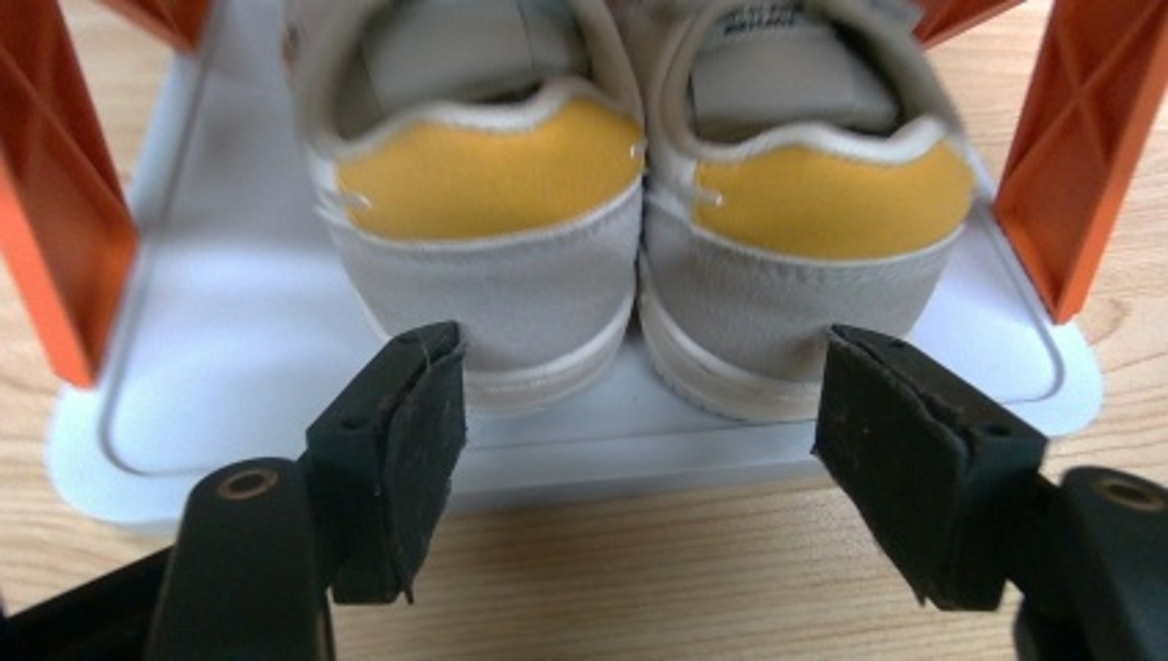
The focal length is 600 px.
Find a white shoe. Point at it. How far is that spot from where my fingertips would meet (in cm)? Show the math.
Where the fingertips would meet: at (635, 370), depth ≈ 11.4 cm
White shoe: at (472, 240), depth ≈ 9.0 cm
Forward = object depth - fingertip depth = 9.0 - 11.4 = -2.4 cm
Right of the fingertips ≈ -2.6 cm
Down from the fingertips ≈ -2.1 cm
Distance = sqrt(forward^2 + right^2 + down^2) = sqrt((-2.4)^2 + (-2.6)^2 + (-2.1)^2) = 4.1 cm
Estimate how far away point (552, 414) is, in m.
0.136
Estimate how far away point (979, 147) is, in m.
0.205
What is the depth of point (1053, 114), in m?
0.152
